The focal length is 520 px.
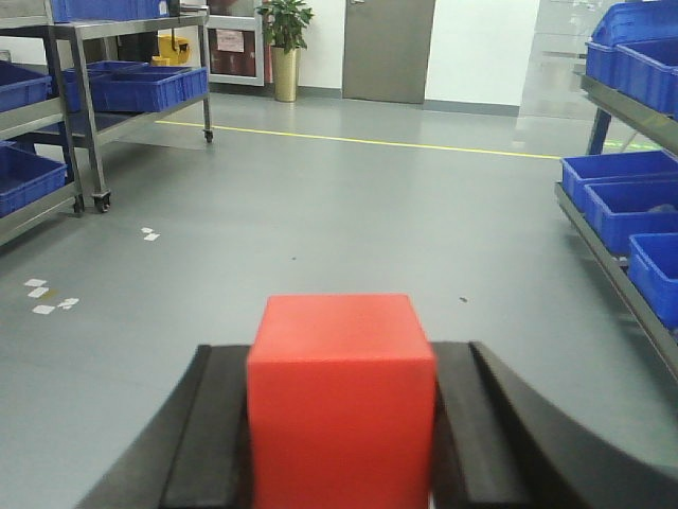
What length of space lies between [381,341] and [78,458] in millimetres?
1439

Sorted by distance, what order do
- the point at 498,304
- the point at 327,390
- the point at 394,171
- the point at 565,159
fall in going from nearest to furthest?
the point at 327,390
the point at 498,304
the point at 565,159
the point at 394,171

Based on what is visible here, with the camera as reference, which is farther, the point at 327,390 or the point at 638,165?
the point at 638,165

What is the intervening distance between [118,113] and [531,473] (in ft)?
10.546

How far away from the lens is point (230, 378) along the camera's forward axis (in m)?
0.098

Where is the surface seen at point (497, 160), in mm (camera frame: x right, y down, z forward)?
(1123, -522, 3662)

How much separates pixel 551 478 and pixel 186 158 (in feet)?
11.627

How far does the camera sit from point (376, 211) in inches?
107.91

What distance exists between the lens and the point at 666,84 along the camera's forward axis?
1609 mm

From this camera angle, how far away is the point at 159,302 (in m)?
1.897

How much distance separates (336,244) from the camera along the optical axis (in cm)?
237.8

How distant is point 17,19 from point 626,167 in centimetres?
263.2

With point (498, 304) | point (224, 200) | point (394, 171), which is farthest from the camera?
point (394, 171)

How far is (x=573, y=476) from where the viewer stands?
0.068 m

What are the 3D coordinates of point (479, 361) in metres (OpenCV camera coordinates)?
(0.028, 0.025, 0.102)

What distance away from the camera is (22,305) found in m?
1.856

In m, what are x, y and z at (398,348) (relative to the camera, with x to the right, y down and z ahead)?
(0.011, 0.020, 0.091)

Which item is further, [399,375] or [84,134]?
[84,134]

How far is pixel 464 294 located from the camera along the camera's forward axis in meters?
2.023

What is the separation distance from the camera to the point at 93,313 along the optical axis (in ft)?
6.003

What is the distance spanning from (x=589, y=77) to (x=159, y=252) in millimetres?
2034

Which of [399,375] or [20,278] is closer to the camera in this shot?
[399,375]

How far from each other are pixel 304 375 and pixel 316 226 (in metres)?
2.464
